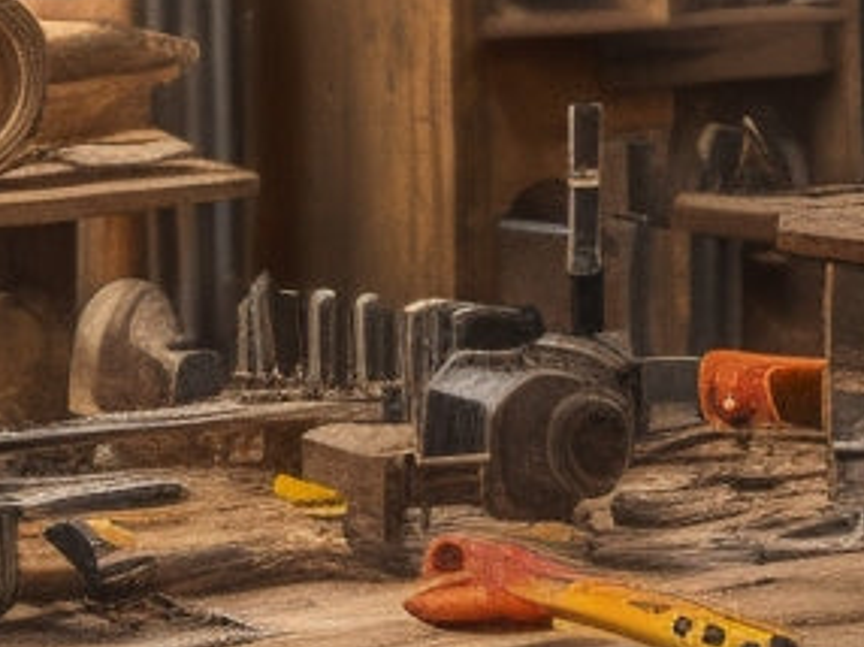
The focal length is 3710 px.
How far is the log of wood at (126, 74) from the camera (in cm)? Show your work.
Opposite edges: (46, 59), (197, 59)
Real size ≈ 18.1 cm
Size in pixels = 197 − 46 = 151 px
Distance = focal length × real size / size in pixels = 3710 × 18.1 / 151 = 444.7 cm
